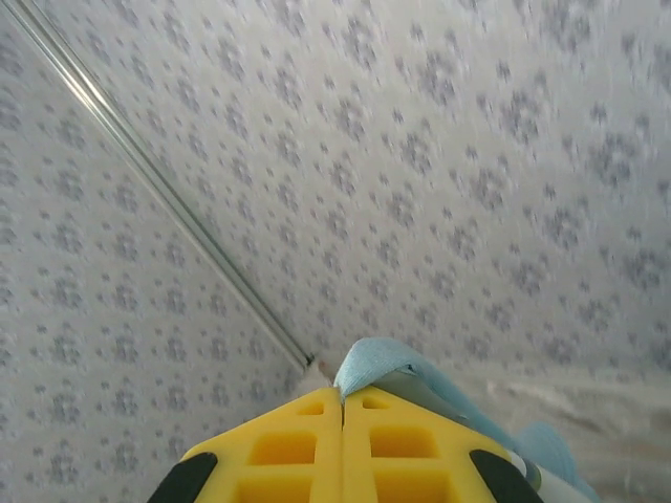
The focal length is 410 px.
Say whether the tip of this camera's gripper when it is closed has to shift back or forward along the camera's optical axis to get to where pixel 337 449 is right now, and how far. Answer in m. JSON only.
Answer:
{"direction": "back", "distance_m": 0.029}

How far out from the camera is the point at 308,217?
0.62m

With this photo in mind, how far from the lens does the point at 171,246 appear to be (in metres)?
0.76

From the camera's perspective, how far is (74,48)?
2.119 ft

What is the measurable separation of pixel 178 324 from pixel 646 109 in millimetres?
731

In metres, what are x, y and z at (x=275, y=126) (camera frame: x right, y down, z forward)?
(-0.081, -0.166, 0.539)

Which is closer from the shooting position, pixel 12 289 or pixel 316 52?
pixel 316 52

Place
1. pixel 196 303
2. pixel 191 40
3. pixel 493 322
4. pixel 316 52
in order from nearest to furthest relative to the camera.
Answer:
pixel 316 52 < pixel 191 40 < pixel 493 322 < pixel 196 303

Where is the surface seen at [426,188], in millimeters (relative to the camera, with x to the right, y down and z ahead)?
(105, -75, 481)

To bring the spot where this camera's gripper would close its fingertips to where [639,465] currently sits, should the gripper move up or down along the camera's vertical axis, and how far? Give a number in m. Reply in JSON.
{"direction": "down", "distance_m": 0.187}

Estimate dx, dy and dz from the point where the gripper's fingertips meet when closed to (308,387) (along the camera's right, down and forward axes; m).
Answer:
(-0.058, 0.237, 0.730)

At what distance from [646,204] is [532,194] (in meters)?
0.10

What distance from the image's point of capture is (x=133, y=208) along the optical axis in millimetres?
720

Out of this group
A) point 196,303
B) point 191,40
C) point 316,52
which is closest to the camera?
point 316,52

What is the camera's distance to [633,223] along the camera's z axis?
1.267 feet

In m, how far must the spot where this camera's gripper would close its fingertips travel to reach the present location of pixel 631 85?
0.36

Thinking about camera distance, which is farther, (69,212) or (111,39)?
(69,212)

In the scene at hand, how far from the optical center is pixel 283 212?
0.65 meters

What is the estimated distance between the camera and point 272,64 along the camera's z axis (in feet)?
1.57

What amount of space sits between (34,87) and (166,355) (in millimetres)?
484

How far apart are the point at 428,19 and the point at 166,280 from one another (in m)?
0.61

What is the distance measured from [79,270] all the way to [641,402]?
79.7 cm

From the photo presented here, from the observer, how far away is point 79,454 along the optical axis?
0.62m

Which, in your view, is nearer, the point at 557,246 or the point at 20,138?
the point at 557,246

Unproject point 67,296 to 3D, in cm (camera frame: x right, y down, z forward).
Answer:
(-42.0, 6.9, 63.3)

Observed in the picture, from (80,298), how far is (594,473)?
73.5 cm

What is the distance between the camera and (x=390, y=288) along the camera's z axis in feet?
2.08
